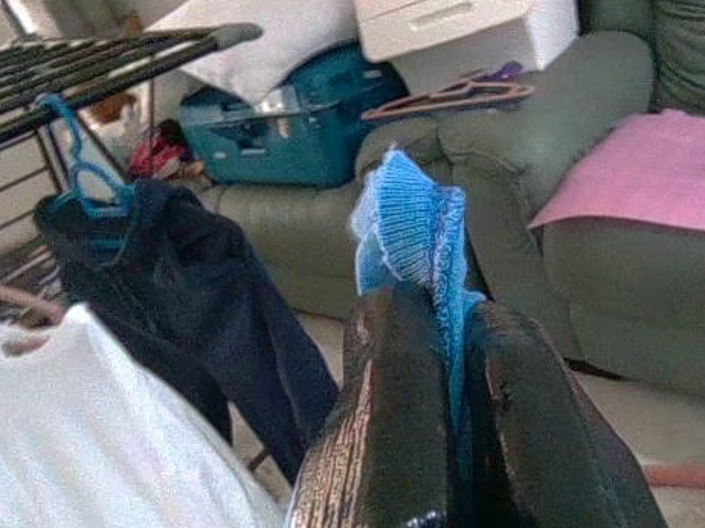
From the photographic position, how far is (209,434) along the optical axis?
0.65m

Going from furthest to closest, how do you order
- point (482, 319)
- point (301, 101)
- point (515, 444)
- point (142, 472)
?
point (301, 101)
point (142, 472)
point (482, 319)
point (515, 444)

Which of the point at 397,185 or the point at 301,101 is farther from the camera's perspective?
the point at 301,101

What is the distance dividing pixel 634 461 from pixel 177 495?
0.65m

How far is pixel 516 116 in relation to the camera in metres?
1.00

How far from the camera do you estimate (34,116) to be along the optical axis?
0.64 m

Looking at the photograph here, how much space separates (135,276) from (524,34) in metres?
0.81

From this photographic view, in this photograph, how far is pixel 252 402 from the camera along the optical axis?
2.508ft

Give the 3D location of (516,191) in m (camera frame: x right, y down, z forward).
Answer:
(0.267, -0.118, 0.996)

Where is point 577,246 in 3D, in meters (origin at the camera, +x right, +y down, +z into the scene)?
(0.343, -0.027, 0.923)

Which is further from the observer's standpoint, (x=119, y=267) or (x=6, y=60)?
(x=6, y=60)

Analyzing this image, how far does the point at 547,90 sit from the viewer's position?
3.461 ft

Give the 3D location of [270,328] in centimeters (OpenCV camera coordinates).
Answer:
(-9.2, 7.5, 71.7)

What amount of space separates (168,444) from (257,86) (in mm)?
770

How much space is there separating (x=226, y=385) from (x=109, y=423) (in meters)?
0.16

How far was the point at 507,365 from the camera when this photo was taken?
0.07 metres

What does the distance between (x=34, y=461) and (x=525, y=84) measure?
2.981ft

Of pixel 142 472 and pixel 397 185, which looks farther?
pixel 142 472

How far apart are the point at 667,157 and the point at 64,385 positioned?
89.3cm

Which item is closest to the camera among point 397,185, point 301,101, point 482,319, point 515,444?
point 515,444

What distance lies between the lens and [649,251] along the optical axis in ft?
2.79

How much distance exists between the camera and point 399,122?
1.16m

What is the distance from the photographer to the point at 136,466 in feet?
2.08
